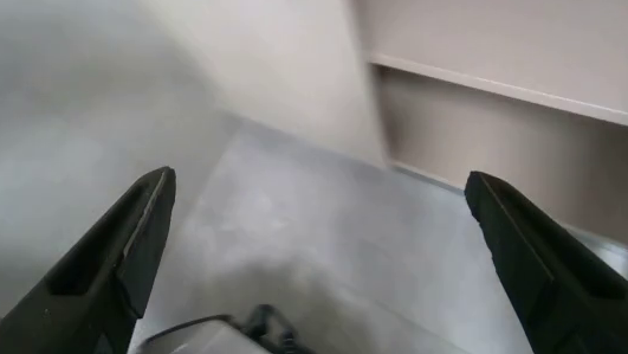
distance camera the spot at (x=302, y=253)
a: 87.9 cm b: 61.2 cm
a

Out of the spot at (x=623, y=98) and the spot at (x=66, y=45), which is closer in?
a: the spot at (x=66, y=45) b: the spot at (x=623, y=98)
b

Range to the spot at (x=330, y=45)?
a: 86.7 cm b: 48.3 cm c: 155.6 cm
b

Quick one: depth of the spot at (x=606, y=87)?
a: 23.8 cm b: 41.0 cm
b

